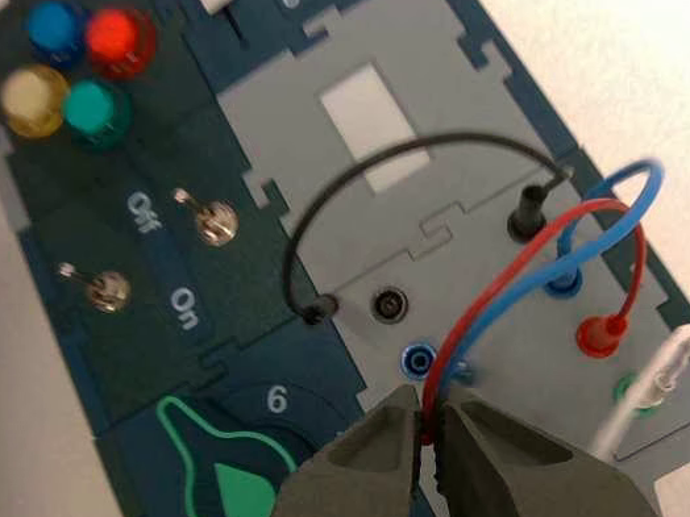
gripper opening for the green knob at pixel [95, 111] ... 28 millimeters.
